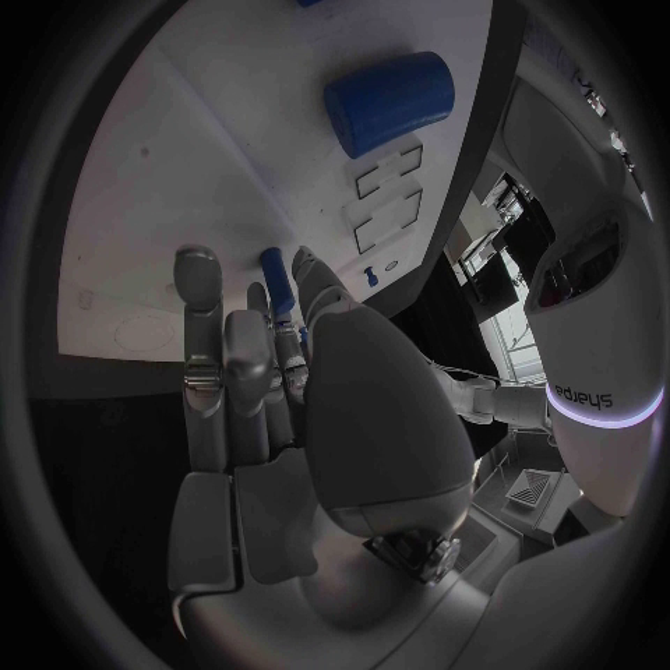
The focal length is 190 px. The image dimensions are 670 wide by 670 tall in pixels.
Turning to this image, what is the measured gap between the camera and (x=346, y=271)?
0.752 ft

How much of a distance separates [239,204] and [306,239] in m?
0.077

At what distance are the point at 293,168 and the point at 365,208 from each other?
62 millimetres

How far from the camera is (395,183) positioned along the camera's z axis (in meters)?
0.123

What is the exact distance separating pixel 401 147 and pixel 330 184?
2.27 inches

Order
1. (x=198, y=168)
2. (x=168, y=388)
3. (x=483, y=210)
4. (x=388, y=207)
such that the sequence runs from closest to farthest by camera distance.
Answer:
(x=198, y=168)
(x=388, y=207)
(x=168, y=388)
(x=483, y=210)

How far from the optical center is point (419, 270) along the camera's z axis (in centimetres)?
39.5

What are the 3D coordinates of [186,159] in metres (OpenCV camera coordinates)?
(-0.061, -0.059, 0.053)

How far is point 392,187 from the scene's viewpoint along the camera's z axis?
12.6 centimetres

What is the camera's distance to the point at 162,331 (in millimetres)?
143

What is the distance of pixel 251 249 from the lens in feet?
0.386

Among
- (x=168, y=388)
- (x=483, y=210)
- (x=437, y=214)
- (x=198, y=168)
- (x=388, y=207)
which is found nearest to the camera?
(x=198, y=168)

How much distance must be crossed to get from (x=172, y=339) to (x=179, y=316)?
0.131 feet

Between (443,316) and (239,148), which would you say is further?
(443,316)

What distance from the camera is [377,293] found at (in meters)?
0.389

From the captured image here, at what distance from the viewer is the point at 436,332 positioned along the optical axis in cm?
133.0

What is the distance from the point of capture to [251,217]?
0.320 feet

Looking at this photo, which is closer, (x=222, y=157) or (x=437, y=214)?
(x=222, y=157)

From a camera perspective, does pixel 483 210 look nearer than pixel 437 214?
No

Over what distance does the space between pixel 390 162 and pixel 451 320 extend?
151.3 cm

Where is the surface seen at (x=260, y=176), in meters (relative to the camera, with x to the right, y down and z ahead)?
(-0.041, -0.073, 0.091)

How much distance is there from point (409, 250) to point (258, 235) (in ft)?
0.762

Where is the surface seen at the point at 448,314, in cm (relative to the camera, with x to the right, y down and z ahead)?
(93.9, -12.0, 131.8)
